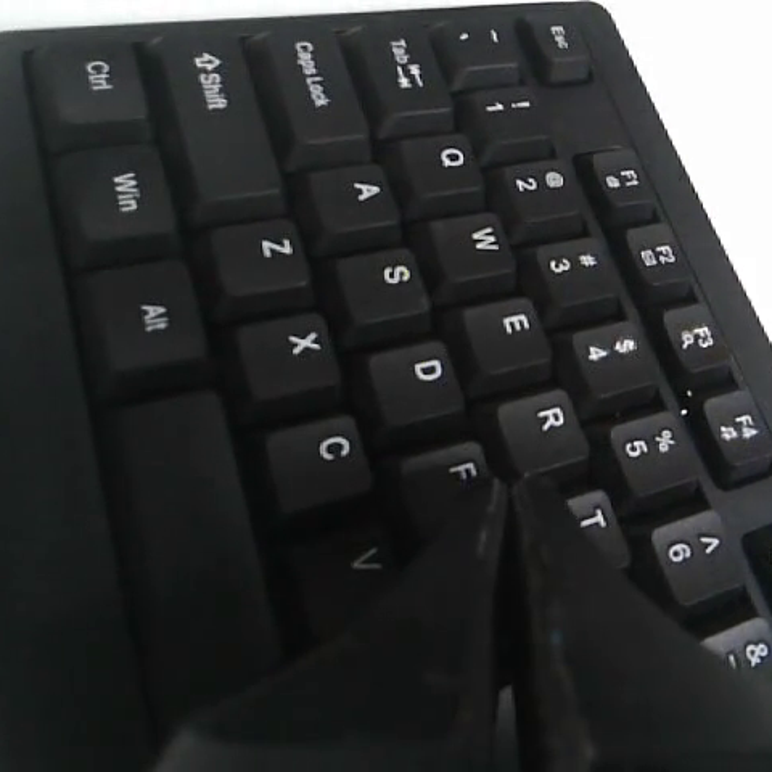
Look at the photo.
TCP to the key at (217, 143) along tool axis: 0.047 m.
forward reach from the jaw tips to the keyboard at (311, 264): 0.037 m.
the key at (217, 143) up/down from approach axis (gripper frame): 0.059 m up.
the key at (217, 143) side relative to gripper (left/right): Left.
